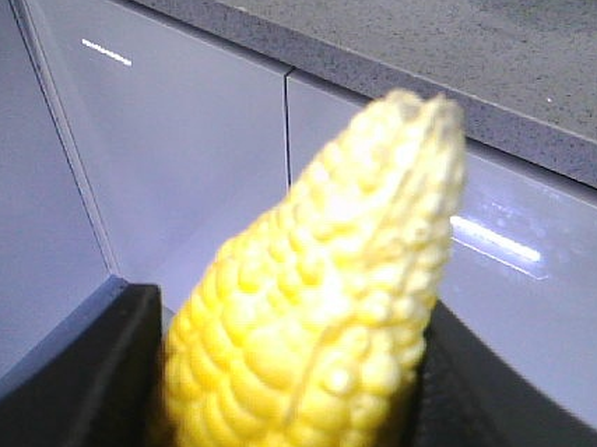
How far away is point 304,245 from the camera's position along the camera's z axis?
90mm

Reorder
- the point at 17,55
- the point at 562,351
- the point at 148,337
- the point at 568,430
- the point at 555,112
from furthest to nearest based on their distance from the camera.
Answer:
the point at 17,55 > the point at 562,351 > the point at 555,112 > the point at 148,337 > the point at 568,430

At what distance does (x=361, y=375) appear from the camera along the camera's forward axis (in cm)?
8.9

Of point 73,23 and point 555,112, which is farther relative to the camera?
point 73,23

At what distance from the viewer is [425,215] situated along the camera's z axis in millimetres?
90

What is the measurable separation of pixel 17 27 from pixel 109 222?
45.1 cm

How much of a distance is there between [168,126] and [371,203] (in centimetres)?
80.8

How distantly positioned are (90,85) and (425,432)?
0.89m

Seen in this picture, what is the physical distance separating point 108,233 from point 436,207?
1265mm

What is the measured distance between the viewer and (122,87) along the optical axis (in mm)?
863

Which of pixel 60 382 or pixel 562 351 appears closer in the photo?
pixel 60 382

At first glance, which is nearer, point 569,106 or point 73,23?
point 569,106

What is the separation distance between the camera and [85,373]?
8.7cm

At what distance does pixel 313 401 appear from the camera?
0.09 m

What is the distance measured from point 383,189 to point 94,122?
3.176ft

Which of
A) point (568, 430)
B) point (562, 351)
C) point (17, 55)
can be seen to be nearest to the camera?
point (568, 430)

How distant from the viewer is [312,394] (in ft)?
0.29

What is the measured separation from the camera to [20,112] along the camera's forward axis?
3.231 feet

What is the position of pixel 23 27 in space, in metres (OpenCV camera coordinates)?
(-0.360, -0.257, 0.882)

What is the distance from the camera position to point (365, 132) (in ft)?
0.32

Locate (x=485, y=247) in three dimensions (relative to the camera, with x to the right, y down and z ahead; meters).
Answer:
(0.173, 0.022, 0.653)

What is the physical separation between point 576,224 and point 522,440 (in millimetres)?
513

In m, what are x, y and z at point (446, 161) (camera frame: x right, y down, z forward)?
(0.020, -0.008, 0.092)
